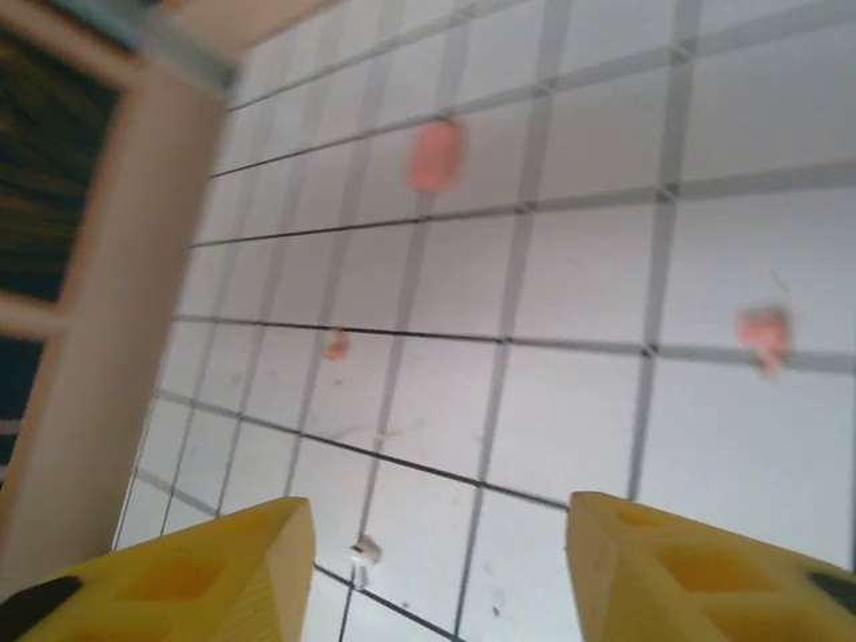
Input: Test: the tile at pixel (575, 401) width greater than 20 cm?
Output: No.
